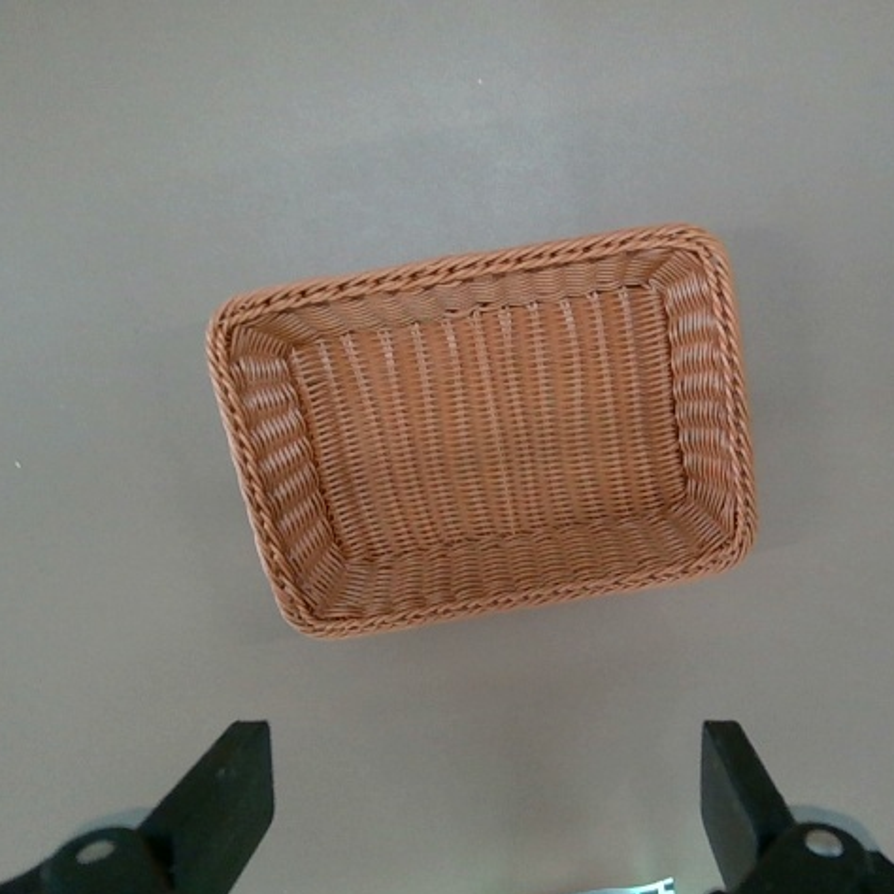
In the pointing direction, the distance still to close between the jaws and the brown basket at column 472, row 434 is 0.386 m.
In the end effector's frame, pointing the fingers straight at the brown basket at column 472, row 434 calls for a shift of 0.036 m left and 0.048 m up.
